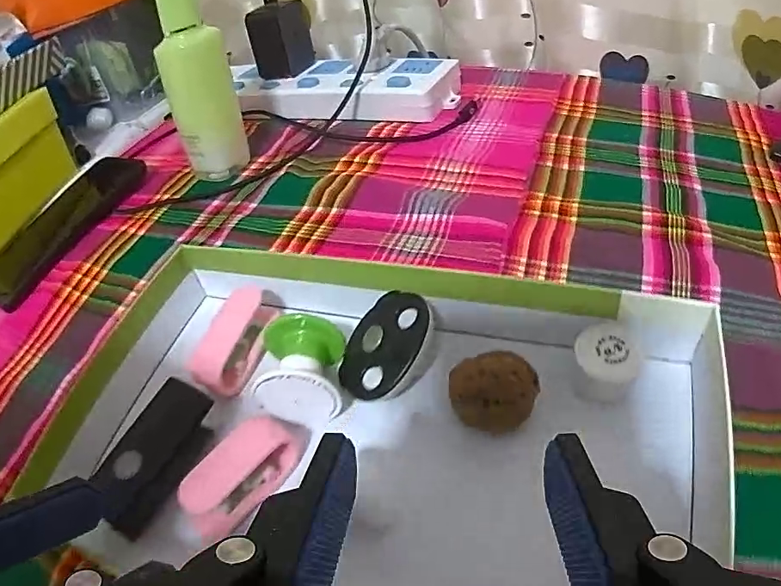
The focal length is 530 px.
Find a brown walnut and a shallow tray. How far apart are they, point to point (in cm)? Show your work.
Brown walnut: pixel (495, 390), depth: about 17.6 cm
Shallow tray: pixel (712, 418), depth: about 16.2 cm
Offset across the image: about 7.5 cm
Depth offset = 17.6 - 16.2 = 1.4 cm
Distance = sqrt(offset across the image^2 + depth offset^2) = sqrt(7.5^2 + 1.4^2) = 7.6 cm
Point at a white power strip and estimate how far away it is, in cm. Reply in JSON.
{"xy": [364, 87], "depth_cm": 37.5}
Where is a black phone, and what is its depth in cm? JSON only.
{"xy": [63, 229], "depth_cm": 31.1}
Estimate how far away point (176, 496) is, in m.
0.180
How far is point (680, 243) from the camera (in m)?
0.256
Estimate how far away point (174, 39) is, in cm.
27.5
